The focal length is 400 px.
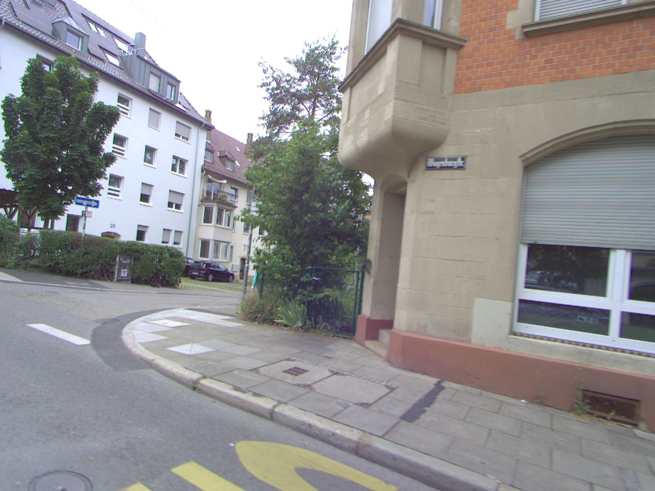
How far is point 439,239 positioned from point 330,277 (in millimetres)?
3313

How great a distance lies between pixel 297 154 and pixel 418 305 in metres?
3.31

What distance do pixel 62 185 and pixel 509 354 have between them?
1631 cm

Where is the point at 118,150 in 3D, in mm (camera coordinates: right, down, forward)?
(-14956, -6536, 28682)

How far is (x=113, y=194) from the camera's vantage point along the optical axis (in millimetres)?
28529

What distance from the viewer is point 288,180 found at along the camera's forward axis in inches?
291

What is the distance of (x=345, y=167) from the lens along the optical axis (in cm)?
768

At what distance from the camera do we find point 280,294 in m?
8.53

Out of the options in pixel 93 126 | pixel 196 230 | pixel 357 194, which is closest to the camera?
pixel 357 194

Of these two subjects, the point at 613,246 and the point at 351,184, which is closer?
the point at 613,246

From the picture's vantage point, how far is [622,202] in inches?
195

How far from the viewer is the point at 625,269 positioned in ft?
16.1

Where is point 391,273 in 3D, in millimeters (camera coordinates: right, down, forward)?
(1121, 472, 7155)

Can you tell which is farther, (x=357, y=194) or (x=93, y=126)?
(x=93, y=126)

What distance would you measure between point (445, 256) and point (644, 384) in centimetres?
253

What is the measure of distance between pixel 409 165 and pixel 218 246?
3391 cm

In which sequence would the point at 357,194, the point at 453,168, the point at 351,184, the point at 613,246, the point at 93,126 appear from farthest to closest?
the point at 93,126
the point at 357,194
the point at 351,184
the point at 453,168
the point at 613,246

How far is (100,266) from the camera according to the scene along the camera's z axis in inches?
589

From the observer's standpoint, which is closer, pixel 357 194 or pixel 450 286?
pixel 450 286

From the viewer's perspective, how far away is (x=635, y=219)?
192 inches

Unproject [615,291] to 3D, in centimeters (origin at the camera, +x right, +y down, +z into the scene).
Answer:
(346, 54, 495)

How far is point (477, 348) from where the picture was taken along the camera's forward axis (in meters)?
5.26

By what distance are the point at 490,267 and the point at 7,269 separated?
15.1m
